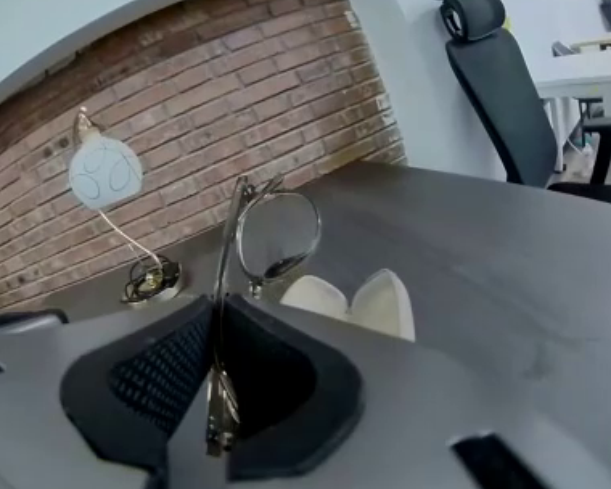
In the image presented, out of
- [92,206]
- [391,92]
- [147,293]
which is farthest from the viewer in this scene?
[391,92]

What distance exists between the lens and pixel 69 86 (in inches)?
15.02

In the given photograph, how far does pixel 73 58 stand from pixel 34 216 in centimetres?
55.4

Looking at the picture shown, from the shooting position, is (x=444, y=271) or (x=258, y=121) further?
(x=258, y=121)

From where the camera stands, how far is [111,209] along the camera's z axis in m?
0.585

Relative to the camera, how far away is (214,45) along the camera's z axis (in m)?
0.512

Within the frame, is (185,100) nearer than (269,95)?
Yes

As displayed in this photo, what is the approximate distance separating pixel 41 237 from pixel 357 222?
970 millimetres

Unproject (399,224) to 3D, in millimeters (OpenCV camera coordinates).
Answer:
(167, -31, 448)

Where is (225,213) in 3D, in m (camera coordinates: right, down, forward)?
(-0.243, -0.092, 0.725)

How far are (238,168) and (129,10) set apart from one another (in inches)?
21.77

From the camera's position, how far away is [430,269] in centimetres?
34.0

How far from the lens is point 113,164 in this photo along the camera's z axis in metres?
0.286

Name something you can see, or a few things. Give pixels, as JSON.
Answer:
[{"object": "thin metal-framed glasses", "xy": [274, 235]}]

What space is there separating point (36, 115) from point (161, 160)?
18.32 inches

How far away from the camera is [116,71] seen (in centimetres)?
42.8

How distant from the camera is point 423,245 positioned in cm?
38.3

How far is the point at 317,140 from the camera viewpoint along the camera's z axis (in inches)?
29.25
